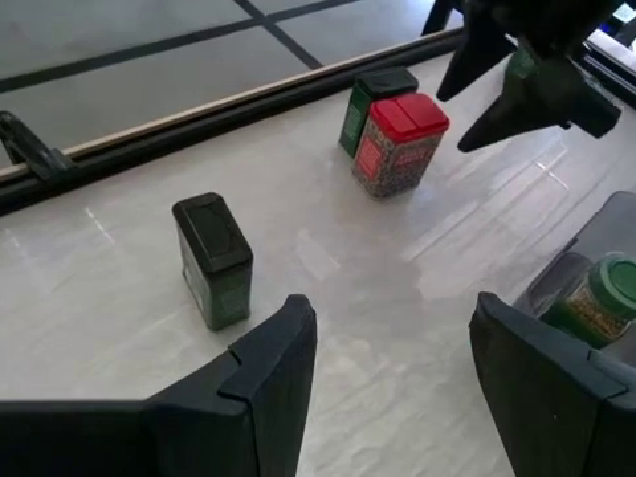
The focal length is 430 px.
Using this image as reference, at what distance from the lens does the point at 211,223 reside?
0.266m

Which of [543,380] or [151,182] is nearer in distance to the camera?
[543,380]

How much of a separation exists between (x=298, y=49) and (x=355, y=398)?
2.056 m

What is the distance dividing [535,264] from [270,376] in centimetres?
39.7

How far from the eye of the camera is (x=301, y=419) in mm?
87

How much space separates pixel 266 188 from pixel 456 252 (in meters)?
0.185

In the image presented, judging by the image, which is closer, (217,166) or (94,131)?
(217,166)

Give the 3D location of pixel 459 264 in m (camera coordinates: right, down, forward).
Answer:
(0.129, 0.024, 0.384)

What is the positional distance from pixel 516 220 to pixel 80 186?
1.328 feet

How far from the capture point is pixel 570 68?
24.1 centimetres

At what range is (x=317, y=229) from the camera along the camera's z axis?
0.381 metres

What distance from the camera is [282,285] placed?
34.4cm

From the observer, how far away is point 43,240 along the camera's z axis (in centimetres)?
33.5

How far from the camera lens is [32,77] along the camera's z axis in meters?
1.716

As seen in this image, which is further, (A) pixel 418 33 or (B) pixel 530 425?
(A) pixel 418 33

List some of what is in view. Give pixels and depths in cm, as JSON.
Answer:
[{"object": "green-lidded jar", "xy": [607, 298], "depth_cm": 25.2}, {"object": "lone dark tin", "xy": [212, 259], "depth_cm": 25.2}]

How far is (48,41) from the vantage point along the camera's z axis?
1860 millimetres

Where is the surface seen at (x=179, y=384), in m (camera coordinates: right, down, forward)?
(-0.020, 0.022, 0.065)
